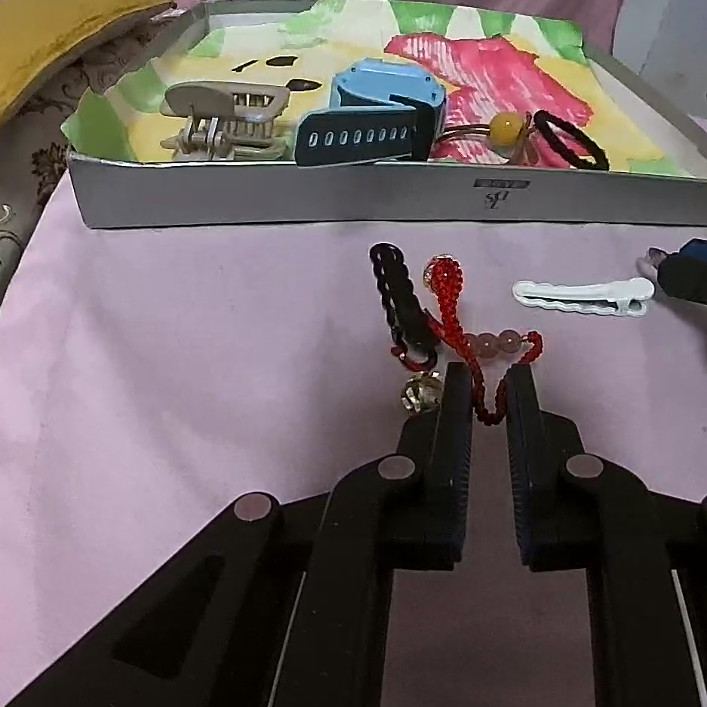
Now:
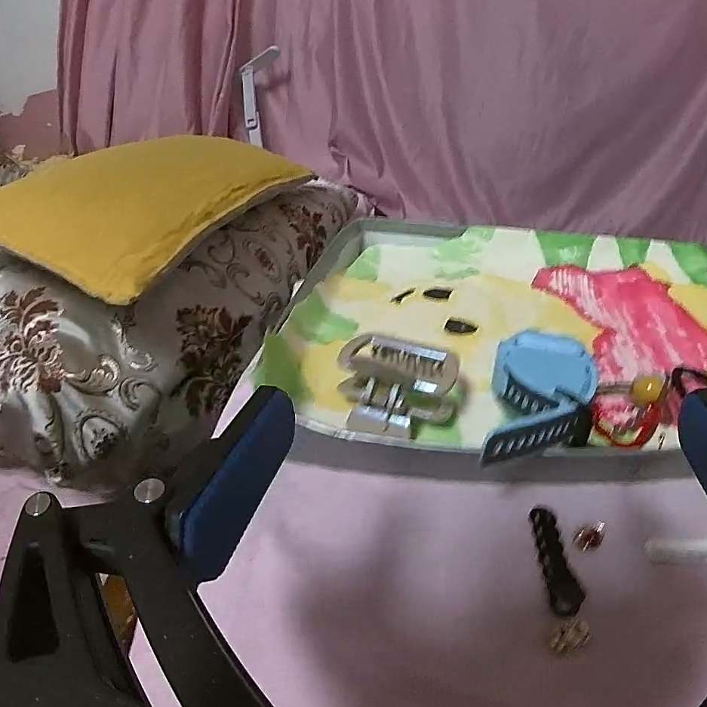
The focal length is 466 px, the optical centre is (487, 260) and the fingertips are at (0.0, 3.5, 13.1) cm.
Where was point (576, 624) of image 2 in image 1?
[430, 378]
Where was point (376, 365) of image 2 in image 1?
[192, 93]
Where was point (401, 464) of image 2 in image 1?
[219, 200]
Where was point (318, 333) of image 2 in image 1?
[150, 103]
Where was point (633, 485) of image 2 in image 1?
[495, 225]
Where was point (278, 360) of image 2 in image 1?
[95, 115]
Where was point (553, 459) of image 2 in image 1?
[391, 176]
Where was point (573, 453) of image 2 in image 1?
[412, 167]
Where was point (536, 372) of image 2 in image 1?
[372, 88]
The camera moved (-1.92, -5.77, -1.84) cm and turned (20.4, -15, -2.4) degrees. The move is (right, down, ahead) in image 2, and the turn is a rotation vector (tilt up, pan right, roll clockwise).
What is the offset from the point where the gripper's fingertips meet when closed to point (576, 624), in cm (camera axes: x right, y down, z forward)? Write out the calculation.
In image 1: (430, 378)
Lens distortion: too large to triangulate
Depth by eye ≈ 13.8 cm
Right of the camera ≈ 3.5 cm
Down from the camera ≈ 14.2 cm
Offset = (right, down, depth) - fingertips = (3.5, 14.2, 13.8) - (0.0, 3.5, 13.1) = (3.5, 10.7, 0.7) cm
Between the fingers? no
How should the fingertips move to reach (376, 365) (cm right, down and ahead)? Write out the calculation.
In image 1: (192, 93)
Lens distortion: too large to triangulate
Depth by eye ≈ 20.7 cm
Right of the camera ≈ -5.1 cm
Down from the camera ≈ 4.9 cm
Offset = (right, down, depth) - fingertips = (-5.1, 4.9, 20.7) - (0.0, 3.5, 13.1) = (-5.1, 1.4, 7.6) cm
Between the fingers? no
